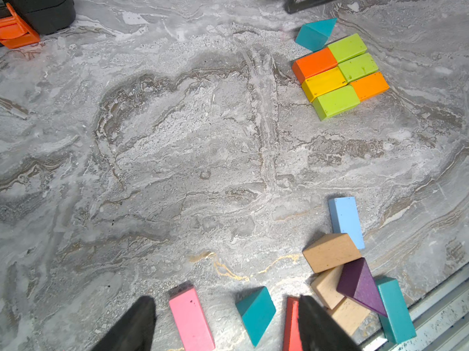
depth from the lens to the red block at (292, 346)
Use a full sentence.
Relative to the camera, the red block at (292, 346) sits at a depth of 23.5 cm.
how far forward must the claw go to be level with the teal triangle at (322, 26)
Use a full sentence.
To be level with the teal triangle at (322, 26), the gripper must still advance 31.4 cm.
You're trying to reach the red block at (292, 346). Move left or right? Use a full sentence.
Aligning the TCP with the red block at (292, 346) requires a shift to the right.
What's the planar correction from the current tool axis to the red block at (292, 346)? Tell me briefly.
Shift 6.9 cm to the right and 16.3 cm down.
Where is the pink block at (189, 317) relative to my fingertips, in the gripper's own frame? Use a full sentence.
Go 3.9 cm to the left, 12.9 cm down and 8.3 cm forward.
